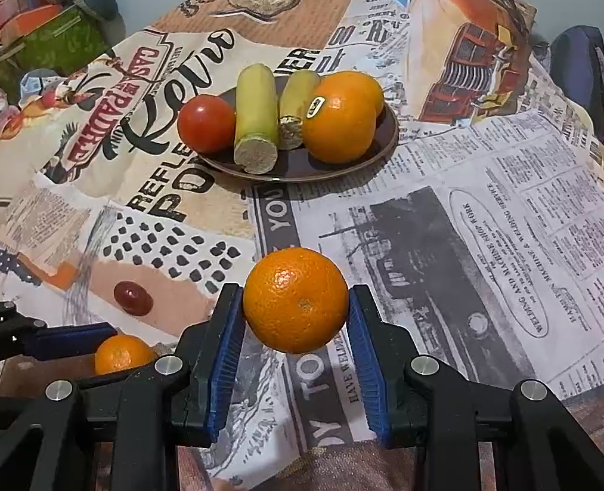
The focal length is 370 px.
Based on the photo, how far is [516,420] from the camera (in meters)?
0.063

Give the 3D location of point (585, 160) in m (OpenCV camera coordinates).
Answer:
(0.273, -0.072, 0.269)

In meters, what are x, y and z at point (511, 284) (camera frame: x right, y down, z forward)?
(0.138, 0.029, 0.215)

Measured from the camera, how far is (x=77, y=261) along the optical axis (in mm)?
262

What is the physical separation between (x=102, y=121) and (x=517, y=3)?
2.366 ft

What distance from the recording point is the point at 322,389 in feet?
0.646

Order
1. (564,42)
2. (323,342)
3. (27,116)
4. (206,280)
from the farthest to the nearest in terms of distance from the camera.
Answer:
(564,42) > (27,116) > (206,280) > (323,342)

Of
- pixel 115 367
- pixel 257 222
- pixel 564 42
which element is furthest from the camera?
pixel 564 42

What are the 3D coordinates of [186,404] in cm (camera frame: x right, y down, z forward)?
(-2.4, 3.5, 7.1)

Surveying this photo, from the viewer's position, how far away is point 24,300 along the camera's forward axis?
0.234 m

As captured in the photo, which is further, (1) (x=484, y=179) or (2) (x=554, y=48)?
(2) (x=554, y=48)

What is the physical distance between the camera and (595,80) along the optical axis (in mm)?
891

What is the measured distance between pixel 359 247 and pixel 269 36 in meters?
0.400

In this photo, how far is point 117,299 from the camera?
22.8 centimetres

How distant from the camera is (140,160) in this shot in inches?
13.11

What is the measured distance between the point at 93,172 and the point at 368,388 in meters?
0.362

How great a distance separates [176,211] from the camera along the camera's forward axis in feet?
0.938

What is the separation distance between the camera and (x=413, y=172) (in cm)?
28.9

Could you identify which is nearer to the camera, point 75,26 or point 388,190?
point 388,190

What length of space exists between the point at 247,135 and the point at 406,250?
0.141 meters

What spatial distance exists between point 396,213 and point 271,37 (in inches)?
14.73

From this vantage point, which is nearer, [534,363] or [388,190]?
[534,363]

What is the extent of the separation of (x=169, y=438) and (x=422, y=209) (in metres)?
0.243
